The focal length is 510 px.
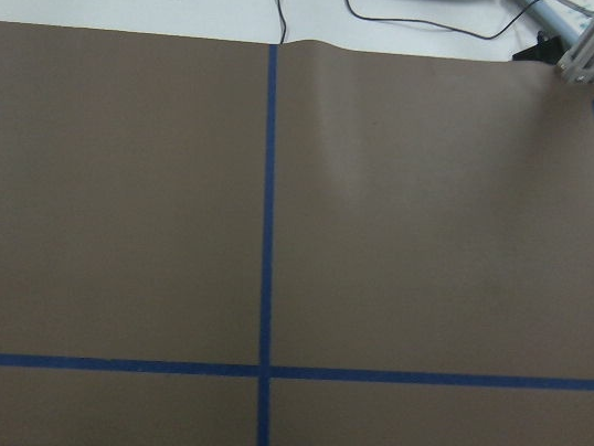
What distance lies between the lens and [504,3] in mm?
875

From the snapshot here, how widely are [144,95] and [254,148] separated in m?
0.142

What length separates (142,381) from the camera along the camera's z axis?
0.427 m

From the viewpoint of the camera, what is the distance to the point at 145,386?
1.395 ft

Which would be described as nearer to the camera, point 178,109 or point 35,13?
point 178,109

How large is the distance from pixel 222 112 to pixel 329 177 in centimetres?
14.2

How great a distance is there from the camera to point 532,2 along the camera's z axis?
0.840 meters

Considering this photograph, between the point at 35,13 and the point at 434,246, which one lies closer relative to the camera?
the point at 434,246

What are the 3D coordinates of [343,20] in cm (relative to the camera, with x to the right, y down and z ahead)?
(7.5, -32.5, 81.8)

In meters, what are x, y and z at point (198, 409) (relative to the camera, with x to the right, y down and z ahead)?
(-0.081, 0.153, 0.422)

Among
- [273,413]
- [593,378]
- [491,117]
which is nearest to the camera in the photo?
[273,413]

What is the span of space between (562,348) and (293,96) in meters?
0.377

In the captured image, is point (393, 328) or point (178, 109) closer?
point (393, 328)

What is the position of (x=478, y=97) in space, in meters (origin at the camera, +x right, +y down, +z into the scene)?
(0.218, -0.151, 0.621)

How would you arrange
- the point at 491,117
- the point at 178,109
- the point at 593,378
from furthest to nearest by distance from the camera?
the point at 491,117 → the point at 178,109 → the point at 593,378

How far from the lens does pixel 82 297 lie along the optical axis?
454 millimetres

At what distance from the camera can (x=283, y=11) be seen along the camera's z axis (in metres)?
0.812

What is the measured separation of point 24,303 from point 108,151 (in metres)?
0.173

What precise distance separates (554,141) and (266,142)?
1.094 feet

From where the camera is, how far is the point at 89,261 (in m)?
0.471

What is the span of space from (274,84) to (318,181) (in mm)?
141

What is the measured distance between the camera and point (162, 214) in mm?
502

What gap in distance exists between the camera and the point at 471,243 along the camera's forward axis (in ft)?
1.721
